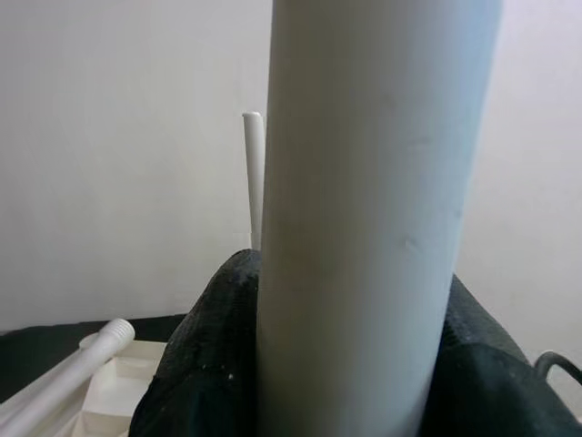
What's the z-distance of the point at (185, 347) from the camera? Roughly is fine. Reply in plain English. Approximately 6 cm.
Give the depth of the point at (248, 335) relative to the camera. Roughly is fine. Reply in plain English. I'd say 6 cm.
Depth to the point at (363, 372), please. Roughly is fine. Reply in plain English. Somewhere near 5 cm.
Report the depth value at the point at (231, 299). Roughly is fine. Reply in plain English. 7 cm from the camera.
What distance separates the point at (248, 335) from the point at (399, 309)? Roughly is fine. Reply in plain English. They're about 3 cm apart.
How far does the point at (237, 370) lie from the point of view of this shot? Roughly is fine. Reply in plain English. It's about 6 cm away.
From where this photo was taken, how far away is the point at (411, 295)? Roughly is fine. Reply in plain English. The camera is 5 cm from the point at (411, 295).
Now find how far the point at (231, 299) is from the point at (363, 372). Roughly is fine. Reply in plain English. approx 3 cm
